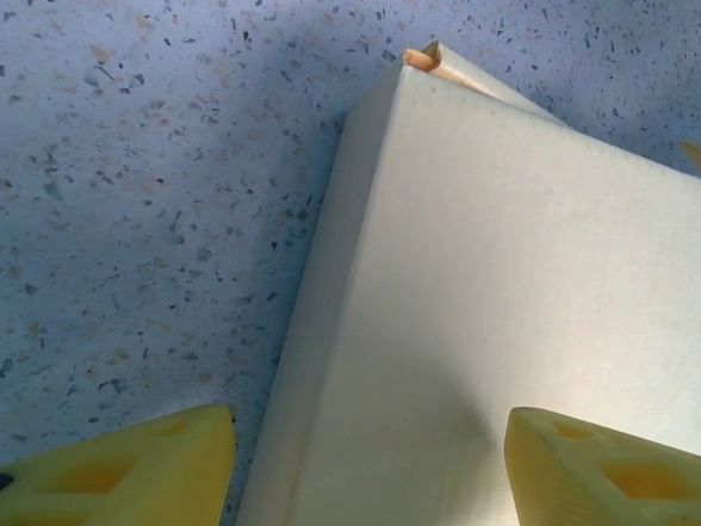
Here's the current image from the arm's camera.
Which way and how far, on each of its three axes, should the hand travel to reach the paper box seen at (518, 248)?

Right by 0.034 m, then up by 0.027 m, then forward by 0.028 m.

